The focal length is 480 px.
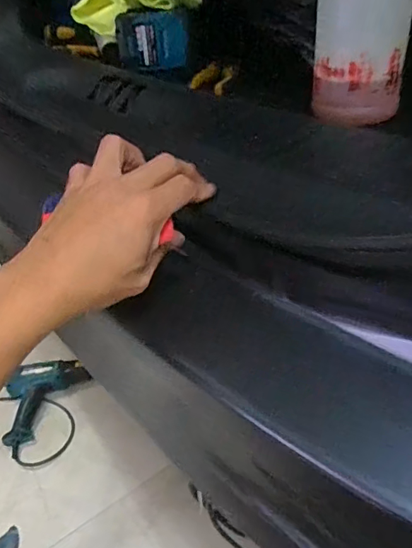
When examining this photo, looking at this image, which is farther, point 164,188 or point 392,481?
point 164,188

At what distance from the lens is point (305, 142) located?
1.741ft

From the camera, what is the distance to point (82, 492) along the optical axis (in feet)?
3.187

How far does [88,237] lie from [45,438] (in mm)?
930

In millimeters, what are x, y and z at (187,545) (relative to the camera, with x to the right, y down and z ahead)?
(-35, 505, 867)

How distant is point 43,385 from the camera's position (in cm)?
114.8

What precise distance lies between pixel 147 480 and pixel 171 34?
2.674 feet

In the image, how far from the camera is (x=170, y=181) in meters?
0.310

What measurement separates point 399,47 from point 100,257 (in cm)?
34.1

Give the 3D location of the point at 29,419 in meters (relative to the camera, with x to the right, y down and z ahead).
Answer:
(-0.411, 0.340, 1.103)

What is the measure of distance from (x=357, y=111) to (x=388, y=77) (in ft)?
0.124

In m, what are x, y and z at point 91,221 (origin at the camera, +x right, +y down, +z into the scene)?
(-0.068, -0.031, 0.288)

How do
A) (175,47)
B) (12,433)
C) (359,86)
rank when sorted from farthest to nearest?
1. (12,433)
2. (175,47)
3. (359,86)

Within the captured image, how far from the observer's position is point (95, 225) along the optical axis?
28.7 centimetres

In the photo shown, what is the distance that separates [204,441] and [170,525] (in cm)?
62.2

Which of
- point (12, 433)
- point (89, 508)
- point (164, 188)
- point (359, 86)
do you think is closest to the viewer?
point (164, 188)

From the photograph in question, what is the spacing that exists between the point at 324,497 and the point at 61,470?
2.731 feet

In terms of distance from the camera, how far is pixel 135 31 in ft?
2.343

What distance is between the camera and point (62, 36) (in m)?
1.036

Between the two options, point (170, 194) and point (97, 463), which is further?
point (97, 463)

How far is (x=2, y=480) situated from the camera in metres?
0.998

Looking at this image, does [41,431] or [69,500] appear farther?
[41,431]

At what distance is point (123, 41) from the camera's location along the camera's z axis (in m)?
0.723
